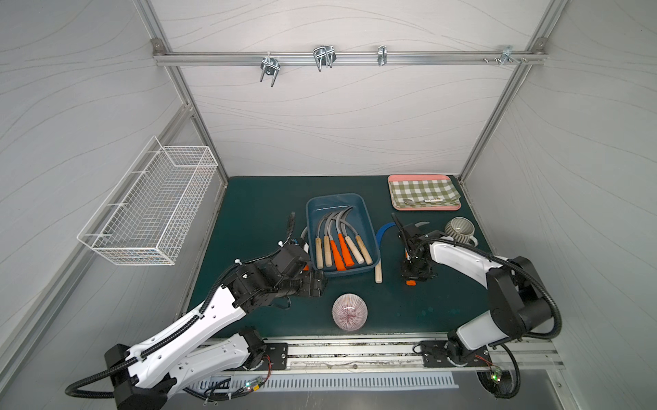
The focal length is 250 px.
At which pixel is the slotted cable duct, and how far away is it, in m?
(227, 385), 0.729 m
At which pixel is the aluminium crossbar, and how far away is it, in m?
(520, 57), 0.808 m
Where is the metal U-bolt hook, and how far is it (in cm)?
(323, 55), 78.1 cm
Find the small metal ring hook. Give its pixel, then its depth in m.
(383, 58), 0.791 m
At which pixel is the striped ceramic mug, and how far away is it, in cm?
(464, 227), 102.5 cm
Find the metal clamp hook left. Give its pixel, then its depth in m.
(269, 65), 0.812 m
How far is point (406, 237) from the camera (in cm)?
74.9
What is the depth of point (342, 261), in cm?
93.1
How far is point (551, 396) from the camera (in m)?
0.71
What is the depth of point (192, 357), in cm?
52.8
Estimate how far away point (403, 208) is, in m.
1.12
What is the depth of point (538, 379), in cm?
72.4
